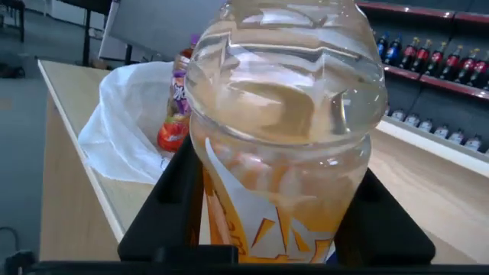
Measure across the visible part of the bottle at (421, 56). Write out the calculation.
Physical size ≈ 21.6 cm
Edges: (414, 71), (429, 41)
Size in pixels = √((429 − 414)² + (71 − 41)²) = 34 px
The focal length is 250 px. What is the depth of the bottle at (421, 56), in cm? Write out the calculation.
Distance = focal length × physical size ÷ size in pixels = 250 × 21.6 ÷ 34 = 158.8 cm
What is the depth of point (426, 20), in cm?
151.1
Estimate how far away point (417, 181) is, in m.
0.51
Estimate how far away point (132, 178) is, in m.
0.36
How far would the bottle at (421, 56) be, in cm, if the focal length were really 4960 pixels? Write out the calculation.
Distance = focal length × physical size ÷ size in pixels = 4960 × 21.6 ÷ 34 = 3151.1 cm
